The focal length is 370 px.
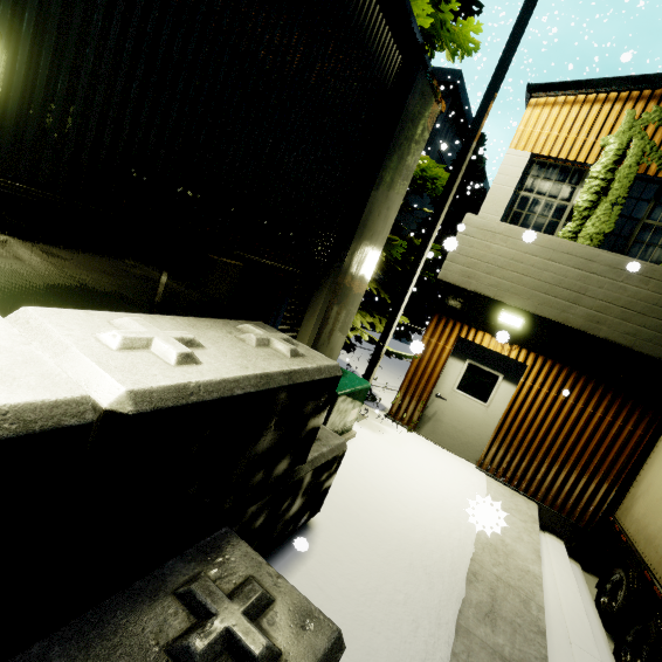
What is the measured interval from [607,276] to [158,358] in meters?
8.03

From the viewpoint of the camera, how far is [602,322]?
23.2ft

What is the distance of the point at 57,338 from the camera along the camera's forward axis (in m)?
1.63

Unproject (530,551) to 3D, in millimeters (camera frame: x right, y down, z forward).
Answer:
(3081, 3419, 5753)

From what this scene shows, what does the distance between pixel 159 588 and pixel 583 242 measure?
847 cm

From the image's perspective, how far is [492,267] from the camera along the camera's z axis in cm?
796

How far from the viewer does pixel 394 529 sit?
4728mm

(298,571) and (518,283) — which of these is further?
(518,283)

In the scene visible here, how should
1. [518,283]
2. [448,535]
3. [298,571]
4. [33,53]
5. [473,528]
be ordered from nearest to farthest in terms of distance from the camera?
[33,53] < [298,571] < [448,535] < [473,528] < [518,283]

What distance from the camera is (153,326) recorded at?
2.05m

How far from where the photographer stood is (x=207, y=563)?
1.99m

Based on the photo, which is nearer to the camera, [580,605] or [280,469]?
[280,469]

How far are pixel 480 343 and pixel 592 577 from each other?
4918mm

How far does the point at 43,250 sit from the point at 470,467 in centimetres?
831

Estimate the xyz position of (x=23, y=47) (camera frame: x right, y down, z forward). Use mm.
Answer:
(-1347, -1241, 1654)

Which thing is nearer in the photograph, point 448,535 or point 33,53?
point 33,53

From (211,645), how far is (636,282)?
8.32 meters

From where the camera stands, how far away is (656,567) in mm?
4993

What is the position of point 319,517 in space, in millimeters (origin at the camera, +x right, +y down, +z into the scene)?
(-138, 2227, 4396)

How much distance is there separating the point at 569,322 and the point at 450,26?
643 centimetres

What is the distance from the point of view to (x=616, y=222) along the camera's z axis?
730 cm

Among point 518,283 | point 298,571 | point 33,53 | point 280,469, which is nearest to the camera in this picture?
point 33,53

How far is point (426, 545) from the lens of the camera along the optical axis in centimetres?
461
